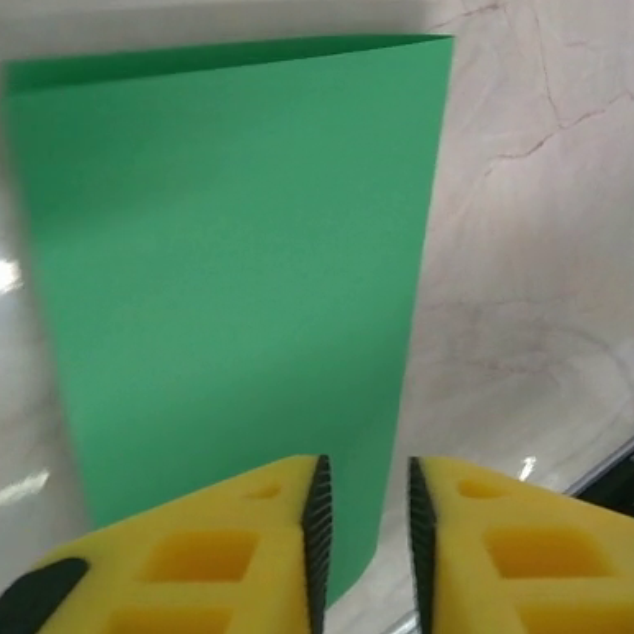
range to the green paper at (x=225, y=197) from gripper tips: 6.6 centimetres.
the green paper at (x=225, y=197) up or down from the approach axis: Up.
